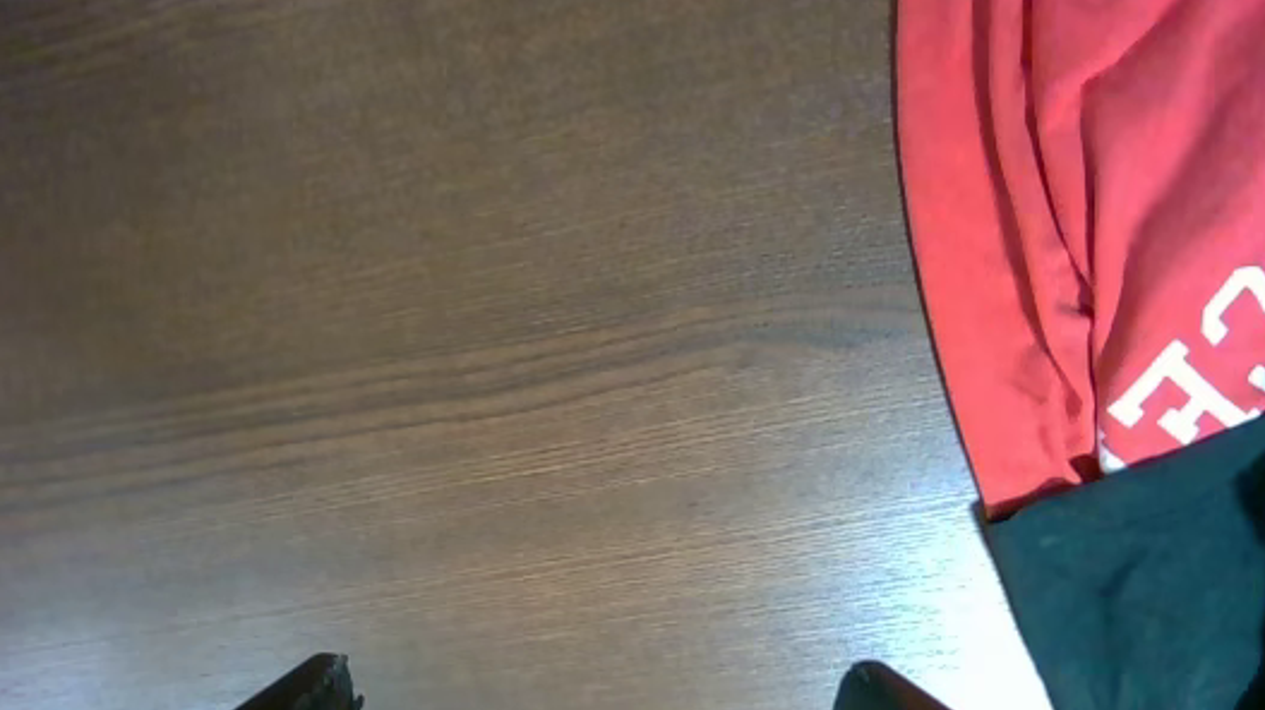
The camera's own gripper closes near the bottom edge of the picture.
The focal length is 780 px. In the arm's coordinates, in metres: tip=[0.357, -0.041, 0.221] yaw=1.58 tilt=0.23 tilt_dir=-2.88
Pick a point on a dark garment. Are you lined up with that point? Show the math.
Dark garment: at (1201, 610)
Where the gripper would land: (629, 382)
Offset right in the image ≈ 0.234 m
Offset up in the image ≈ -0.089 m
Image right, in the arm's axes = (cos(yaw), sin(yaw)) = (cos(1.58), sin(1.58)) = (-0.009, 1.000)
Image up, in the arm's axes = (-sin(yaw), cos(yaw)) = (-1.000, -0.009)
Move = offset right × image right + offset up × image up = 0.234 × (-0.009, 1.000) + (-0.089) × (-1.000, -0.009) = (0.087, 0.235) m
Target = tip + move = (0.357, -0.041) + (0.087, 0.235) = (0.444, 0.194) m
Length of the move = √(0.087² + 0.235²) = 0.251 m
Lined up (within 0.02 m)? 0.251 ≥ 0.02, so no
